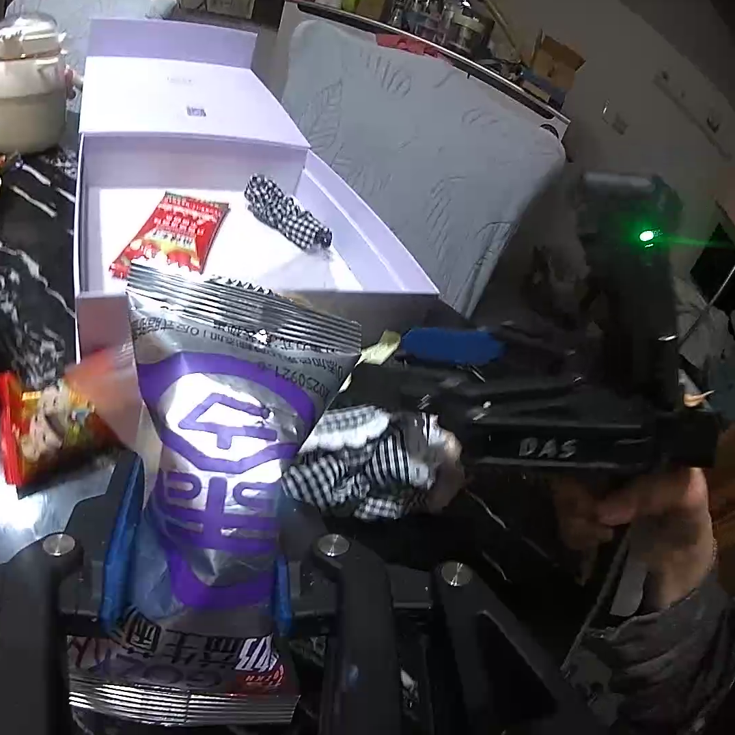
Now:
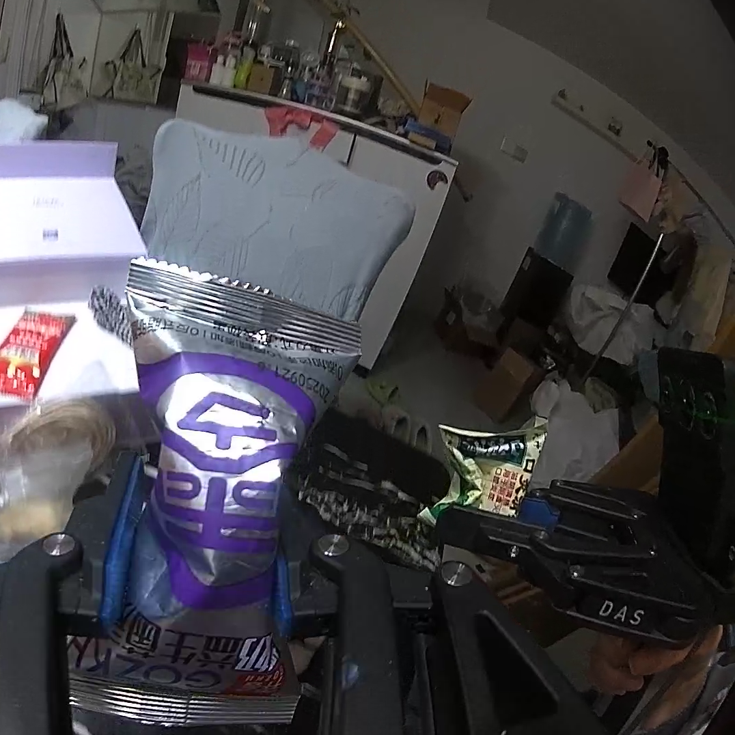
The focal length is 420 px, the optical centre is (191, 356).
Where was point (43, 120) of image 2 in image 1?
[171, 1]
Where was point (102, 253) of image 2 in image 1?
[258, 138]
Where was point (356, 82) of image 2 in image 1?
[468, 21]
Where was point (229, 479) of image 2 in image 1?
moved
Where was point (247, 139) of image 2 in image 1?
[390, 51]
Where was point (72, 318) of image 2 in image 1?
[225, 206]
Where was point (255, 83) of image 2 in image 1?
[365, 8]
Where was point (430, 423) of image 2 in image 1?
hidden
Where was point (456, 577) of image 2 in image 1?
on the gripper
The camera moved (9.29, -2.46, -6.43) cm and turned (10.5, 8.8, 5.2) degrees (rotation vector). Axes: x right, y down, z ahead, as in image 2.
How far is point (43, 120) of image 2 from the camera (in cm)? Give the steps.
Same point in image 1: (171, 1)
Lens distortion: too large to triangulate
Depth ~ 54.4 cm
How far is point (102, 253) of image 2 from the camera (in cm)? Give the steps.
Same point in image 1: (258, 138)
Lens distortion: too large to triangulate
Depth ~ 46.0 cm
